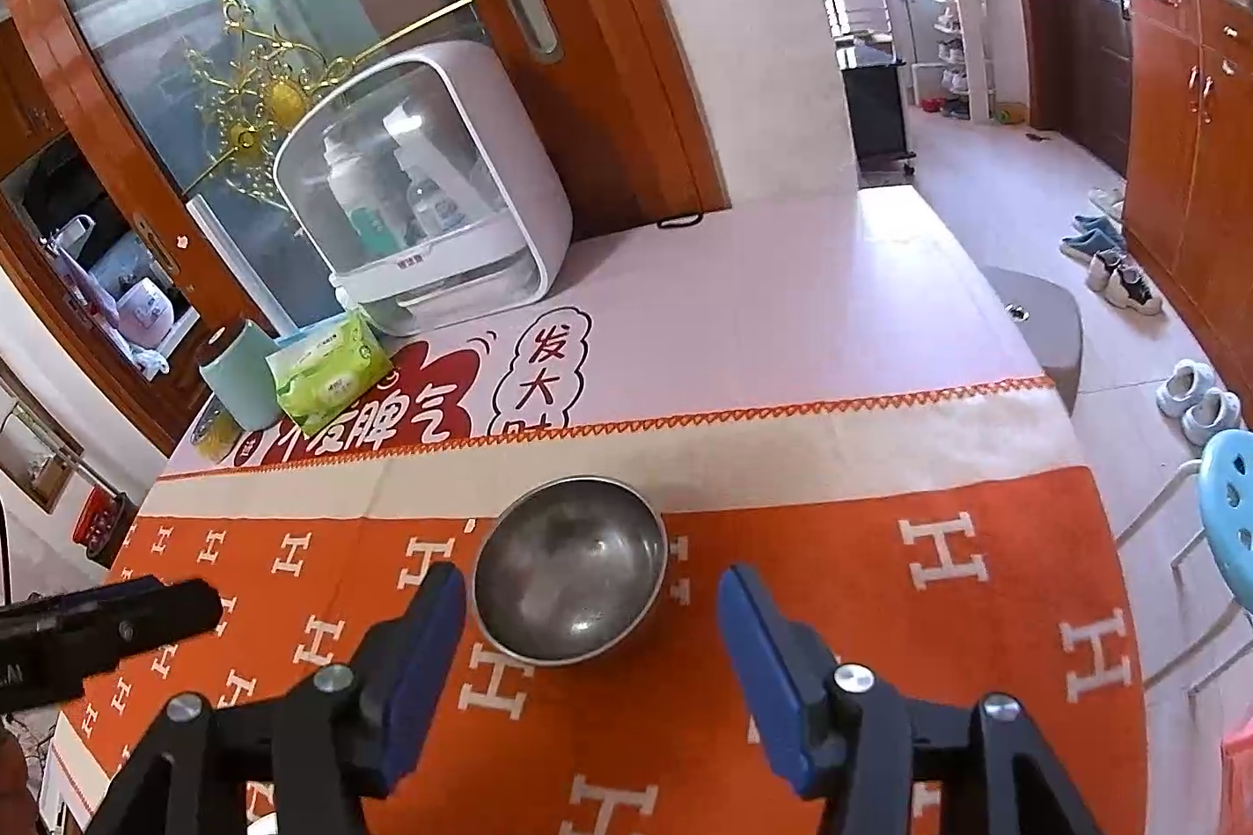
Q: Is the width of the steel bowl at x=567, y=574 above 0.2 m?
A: no
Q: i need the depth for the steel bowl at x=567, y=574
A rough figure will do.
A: Roughly 30 cm from the viewpoint.
